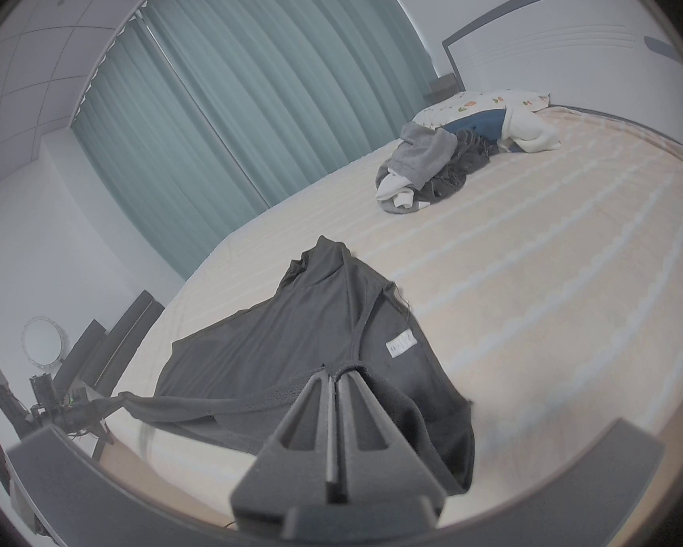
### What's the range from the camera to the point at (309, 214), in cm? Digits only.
74.7

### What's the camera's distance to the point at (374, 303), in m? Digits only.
0.266

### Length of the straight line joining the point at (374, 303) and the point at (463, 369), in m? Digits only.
0.133

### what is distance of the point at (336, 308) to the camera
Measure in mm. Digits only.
298

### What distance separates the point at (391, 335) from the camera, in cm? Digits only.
22.4

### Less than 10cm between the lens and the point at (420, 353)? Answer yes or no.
No

